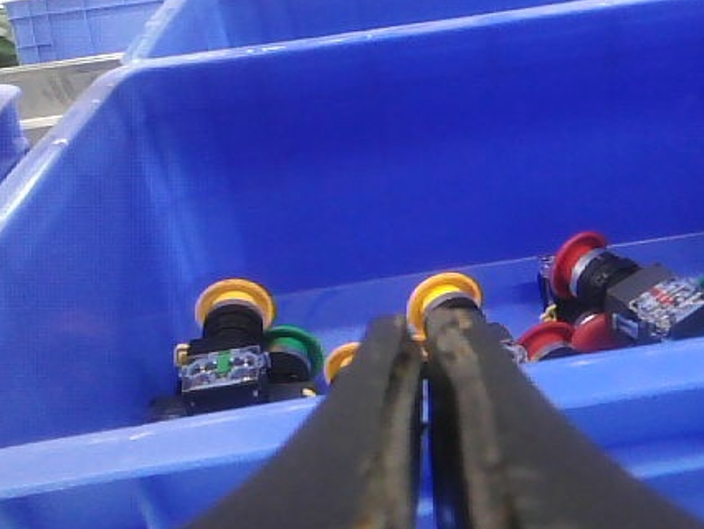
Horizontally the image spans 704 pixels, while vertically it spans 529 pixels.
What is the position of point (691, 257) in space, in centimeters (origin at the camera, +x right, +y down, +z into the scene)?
(20.9, -0.4, 49.0)

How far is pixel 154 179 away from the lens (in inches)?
18.20

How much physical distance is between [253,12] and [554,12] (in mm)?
353

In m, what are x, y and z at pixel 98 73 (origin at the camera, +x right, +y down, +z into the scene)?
(-0.334, -0.253, 1.094)

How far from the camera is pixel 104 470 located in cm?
17.8

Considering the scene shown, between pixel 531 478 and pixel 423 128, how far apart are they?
408mm

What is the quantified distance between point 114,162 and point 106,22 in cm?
104.4

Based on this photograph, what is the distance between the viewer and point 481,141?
1.550ft

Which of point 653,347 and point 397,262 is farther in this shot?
point 397,262

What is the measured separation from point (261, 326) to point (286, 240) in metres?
0.102

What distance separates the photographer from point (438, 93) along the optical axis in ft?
1.500

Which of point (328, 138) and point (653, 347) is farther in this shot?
point (328, 138)

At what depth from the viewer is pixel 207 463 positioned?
17.7 cm

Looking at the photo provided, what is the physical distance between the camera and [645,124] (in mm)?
470

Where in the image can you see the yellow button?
(443, 300)

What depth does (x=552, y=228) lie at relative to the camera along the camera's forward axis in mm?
504

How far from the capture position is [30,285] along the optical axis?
0.998 ft

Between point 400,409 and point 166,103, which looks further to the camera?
point 166,103
